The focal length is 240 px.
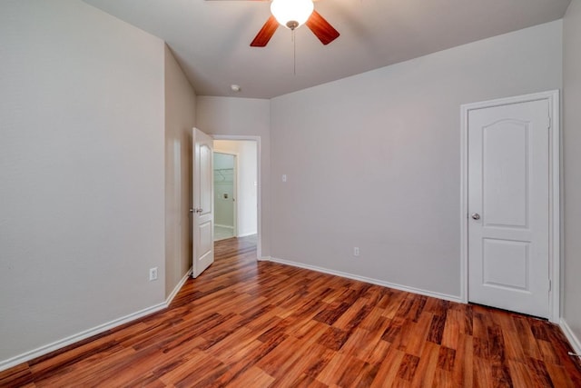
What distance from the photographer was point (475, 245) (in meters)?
2.53

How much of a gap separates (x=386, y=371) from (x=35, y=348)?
8.12ft

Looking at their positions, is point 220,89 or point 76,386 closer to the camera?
point 76,386

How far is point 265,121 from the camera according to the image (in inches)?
160

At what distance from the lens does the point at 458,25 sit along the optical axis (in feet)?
7.27

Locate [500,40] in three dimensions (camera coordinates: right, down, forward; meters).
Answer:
(2.05, -1.49, 2.37)

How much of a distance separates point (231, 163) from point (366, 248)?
15.9ft

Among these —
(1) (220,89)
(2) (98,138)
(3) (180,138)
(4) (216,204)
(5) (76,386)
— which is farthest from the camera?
(4) (216,204)

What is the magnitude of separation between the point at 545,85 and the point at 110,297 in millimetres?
4329

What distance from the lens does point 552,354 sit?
5.82 ft

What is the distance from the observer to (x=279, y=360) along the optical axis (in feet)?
5.70

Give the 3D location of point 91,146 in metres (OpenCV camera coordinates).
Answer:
(-1.63, -0.39, 1.99)

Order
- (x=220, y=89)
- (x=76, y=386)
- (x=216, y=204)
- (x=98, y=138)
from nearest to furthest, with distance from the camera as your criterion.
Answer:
(x=76, y=386), (x=98, y=138), (x=220, y=89), (x=216, y=204)

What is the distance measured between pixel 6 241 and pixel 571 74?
14.4ft

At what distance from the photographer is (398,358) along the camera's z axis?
1754 millimetres

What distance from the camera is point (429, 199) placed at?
274 centimetres

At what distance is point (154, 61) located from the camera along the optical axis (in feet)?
7.84

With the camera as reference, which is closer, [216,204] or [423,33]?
[423,33]

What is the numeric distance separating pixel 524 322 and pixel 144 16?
4.31 meters

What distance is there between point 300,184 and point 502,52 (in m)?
2.68

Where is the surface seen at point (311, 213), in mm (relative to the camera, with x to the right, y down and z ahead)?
(323, 289, 3680)

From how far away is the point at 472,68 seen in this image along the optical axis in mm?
2496

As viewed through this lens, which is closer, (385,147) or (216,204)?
(385,147)
